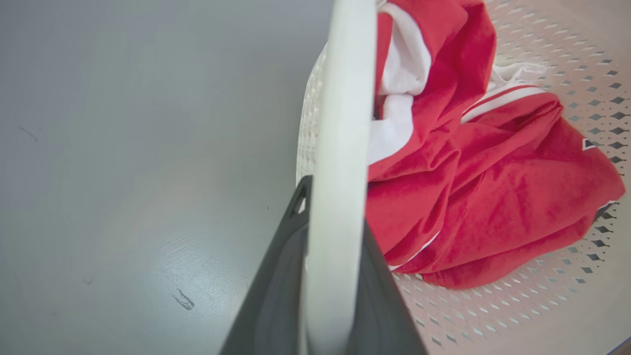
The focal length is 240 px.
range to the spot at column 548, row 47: 17 cm
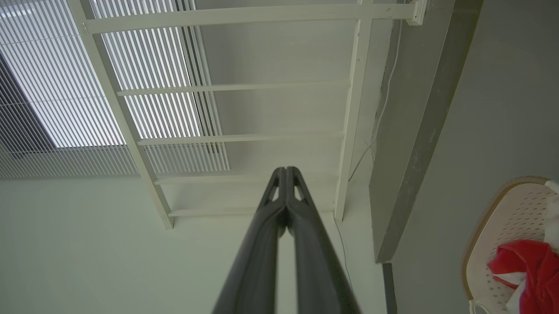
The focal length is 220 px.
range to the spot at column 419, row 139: 68 cm
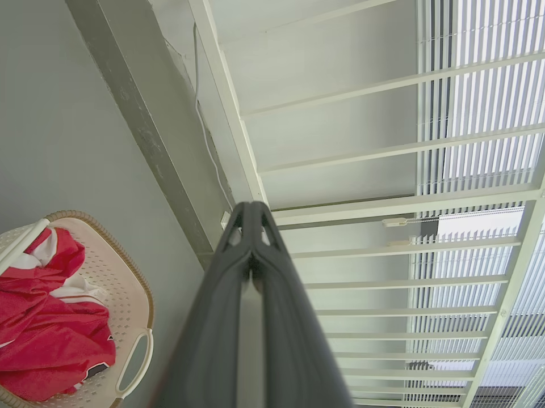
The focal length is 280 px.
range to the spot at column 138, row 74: 64 cm
